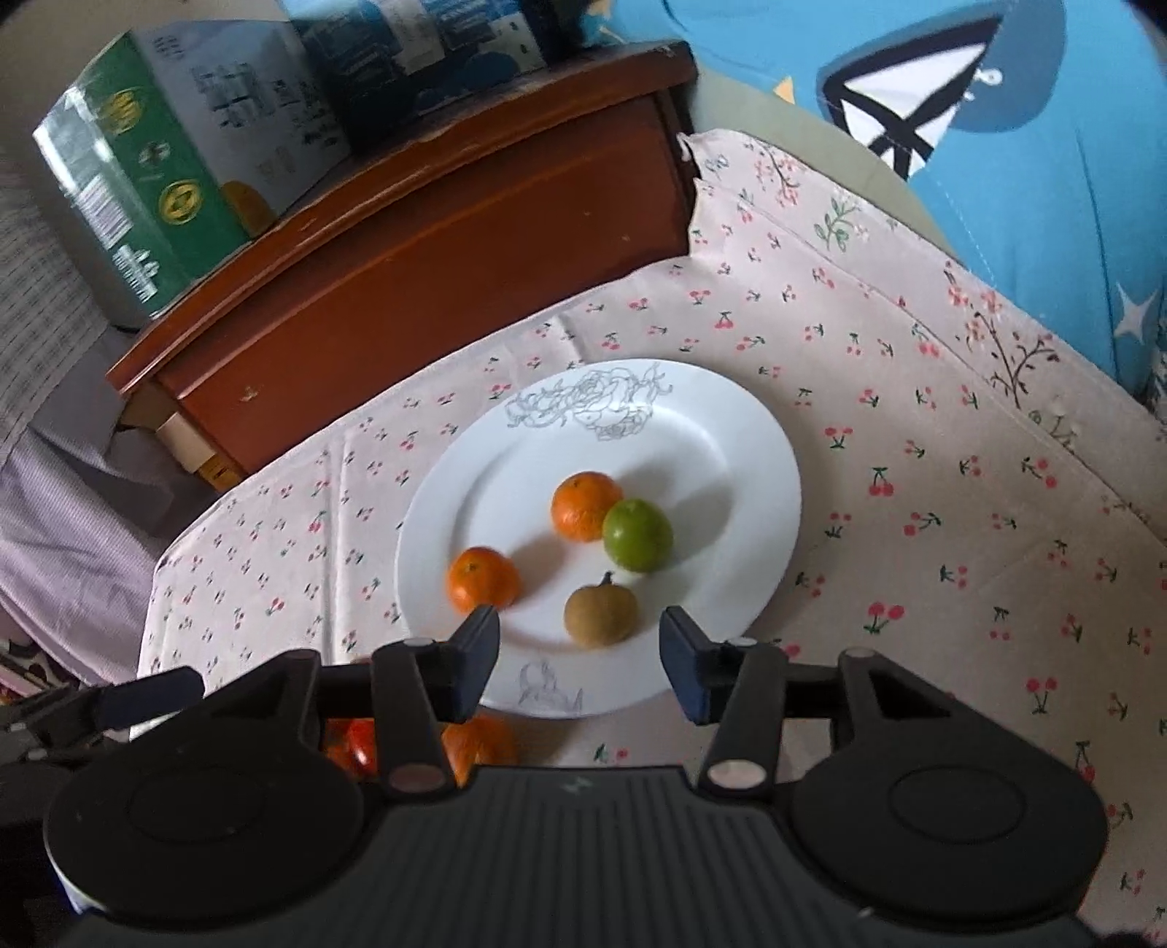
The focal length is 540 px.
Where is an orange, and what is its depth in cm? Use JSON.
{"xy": [581, 502], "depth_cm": 24.2}
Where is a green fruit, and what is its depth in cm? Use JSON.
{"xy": [638, 534], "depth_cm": 21.8}
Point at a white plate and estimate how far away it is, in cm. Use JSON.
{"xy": [686, 443], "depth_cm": 27.3}
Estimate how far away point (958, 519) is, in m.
0.192
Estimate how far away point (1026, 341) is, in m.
0.143
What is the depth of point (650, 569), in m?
0.226
